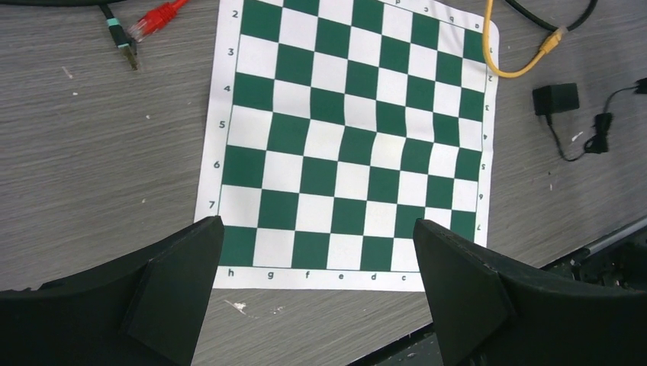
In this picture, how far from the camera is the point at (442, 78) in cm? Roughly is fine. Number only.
39

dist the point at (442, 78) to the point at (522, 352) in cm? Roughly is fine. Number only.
37

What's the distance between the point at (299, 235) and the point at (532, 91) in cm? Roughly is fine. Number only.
36

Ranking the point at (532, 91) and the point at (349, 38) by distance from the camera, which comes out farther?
point at (532, 91)

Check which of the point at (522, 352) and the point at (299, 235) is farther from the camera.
point at (299, 235)

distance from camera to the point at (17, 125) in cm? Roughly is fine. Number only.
25

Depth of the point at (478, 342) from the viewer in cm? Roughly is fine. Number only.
9

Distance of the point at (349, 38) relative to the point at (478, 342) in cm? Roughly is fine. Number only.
33

